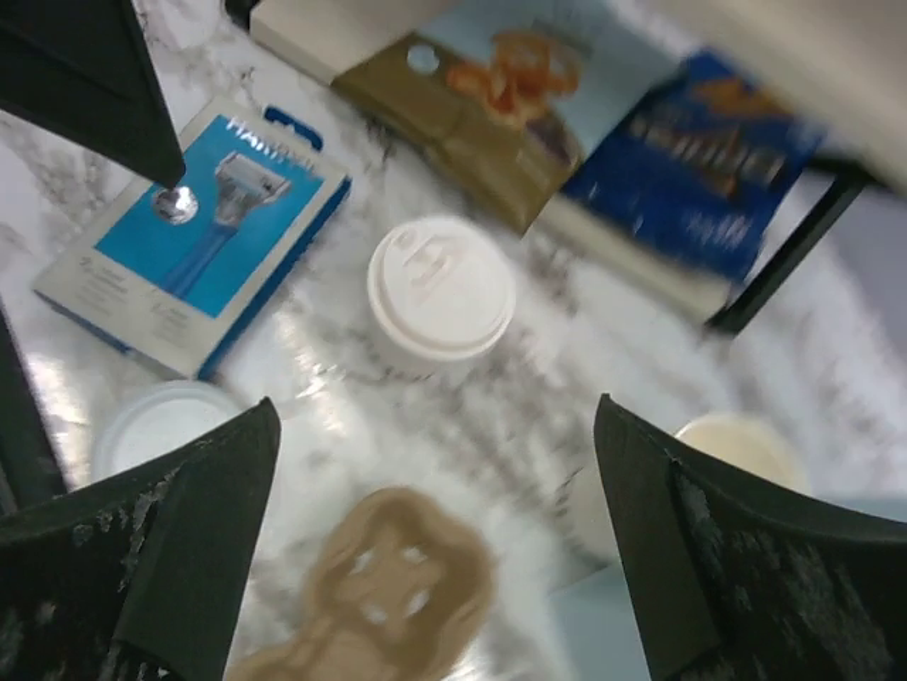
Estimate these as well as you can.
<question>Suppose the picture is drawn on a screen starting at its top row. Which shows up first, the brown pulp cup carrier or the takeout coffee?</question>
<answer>the takeout coffee</answer>
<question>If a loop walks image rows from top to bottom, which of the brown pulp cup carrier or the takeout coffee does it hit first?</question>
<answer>the takeout coffee</answer>
